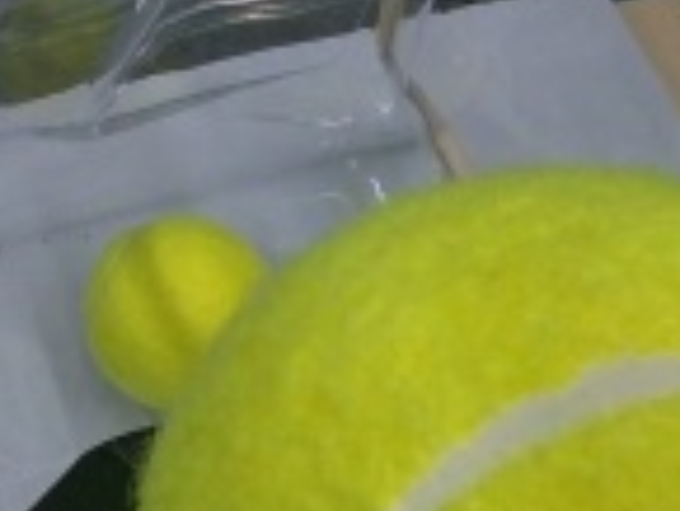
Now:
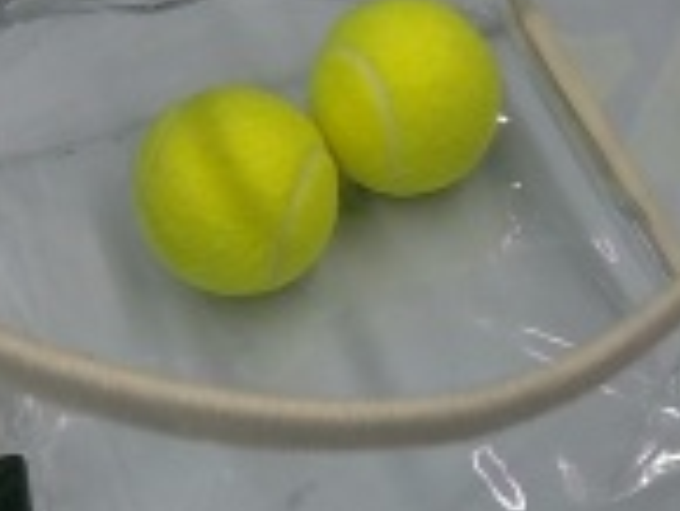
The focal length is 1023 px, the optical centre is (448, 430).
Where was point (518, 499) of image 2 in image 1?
out of view
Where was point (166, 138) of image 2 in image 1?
[105, 264]
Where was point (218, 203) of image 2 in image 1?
[154, 328]
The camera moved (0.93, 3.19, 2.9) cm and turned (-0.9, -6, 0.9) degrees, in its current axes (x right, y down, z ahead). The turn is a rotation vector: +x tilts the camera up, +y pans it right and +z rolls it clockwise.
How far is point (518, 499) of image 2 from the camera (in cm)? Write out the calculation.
In image 1: out of view, so can't triangulate
Estimated depth: about 33.6 cm
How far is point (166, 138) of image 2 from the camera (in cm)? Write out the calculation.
In image 1: (105, 264)
Lens distortion: small
Without the rotation = (105, 264) rotated by (0.9, 6, -0.9) degrees = (217, 257)
Parallax in y = 257 - 138 = 119 px
Pixels from centre = 257 - 430 = -173 px
Depth = (focal length * move down - pixels from centre * move ahead) / parallax = (1023 * 3.19 - (-173) * 2.9) / 119 = (3263.37 - (-501.7)) / 119 = 3765.07 / 119 = 31.6 cm
